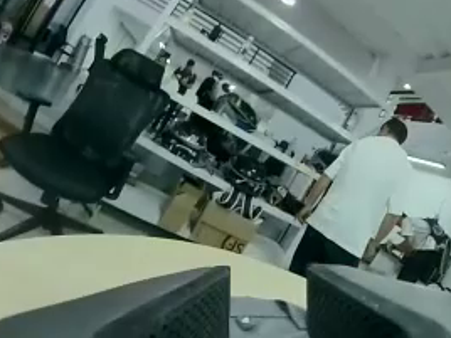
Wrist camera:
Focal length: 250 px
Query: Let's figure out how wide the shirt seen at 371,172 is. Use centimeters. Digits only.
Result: 46.0
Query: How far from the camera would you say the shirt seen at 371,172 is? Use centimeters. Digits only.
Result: 143.8
